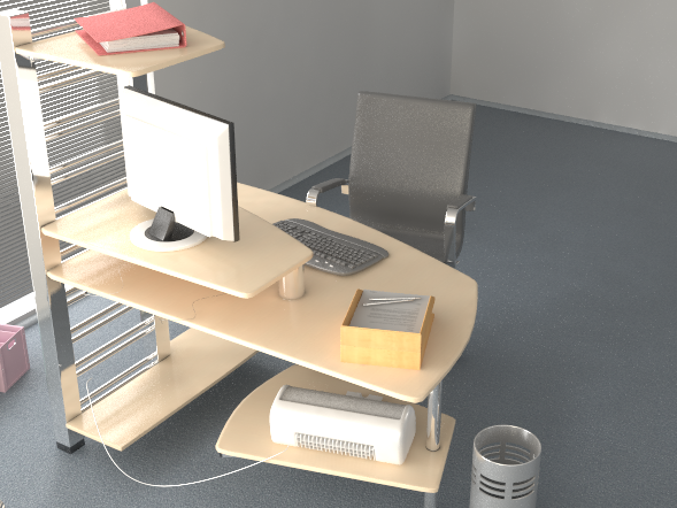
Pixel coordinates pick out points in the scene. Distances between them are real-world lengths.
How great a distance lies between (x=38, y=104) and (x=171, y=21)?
50cm

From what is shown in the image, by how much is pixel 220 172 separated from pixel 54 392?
1.14 metres

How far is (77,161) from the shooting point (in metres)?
3.43

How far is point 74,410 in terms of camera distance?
367 centimetres

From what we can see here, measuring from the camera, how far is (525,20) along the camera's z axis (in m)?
7.01

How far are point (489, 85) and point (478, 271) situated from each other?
108 inches

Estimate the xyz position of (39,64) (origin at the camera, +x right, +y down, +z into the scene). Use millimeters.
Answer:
(-1250, -794, 4353)

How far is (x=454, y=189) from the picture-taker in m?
4.03

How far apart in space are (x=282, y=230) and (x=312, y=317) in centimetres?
35

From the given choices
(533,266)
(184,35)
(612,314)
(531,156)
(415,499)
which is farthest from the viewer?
(531,156)

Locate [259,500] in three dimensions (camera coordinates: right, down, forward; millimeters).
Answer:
(-265, 830, 3464)

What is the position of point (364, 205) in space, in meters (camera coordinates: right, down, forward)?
(0.11, -0.20, 4.20)

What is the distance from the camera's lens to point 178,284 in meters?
3.30

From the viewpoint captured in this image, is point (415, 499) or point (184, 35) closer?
point (184, 35)

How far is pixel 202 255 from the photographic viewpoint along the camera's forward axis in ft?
10.3

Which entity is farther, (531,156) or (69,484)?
(531,156)

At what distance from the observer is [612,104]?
271 inches

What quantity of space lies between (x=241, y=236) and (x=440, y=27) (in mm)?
4338

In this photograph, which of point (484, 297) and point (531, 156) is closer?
point (484, 297)

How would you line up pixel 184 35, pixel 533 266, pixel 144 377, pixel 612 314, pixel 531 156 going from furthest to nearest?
1. pixel 531 156
2. pixel 533 266
3. pixel 612 314
4. pixel 144 377
5. pixel 184 35

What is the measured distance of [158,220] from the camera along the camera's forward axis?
3.23m

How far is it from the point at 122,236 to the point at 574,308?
2266 millimetres

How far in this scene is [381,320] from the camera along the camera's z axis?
2.94 metres
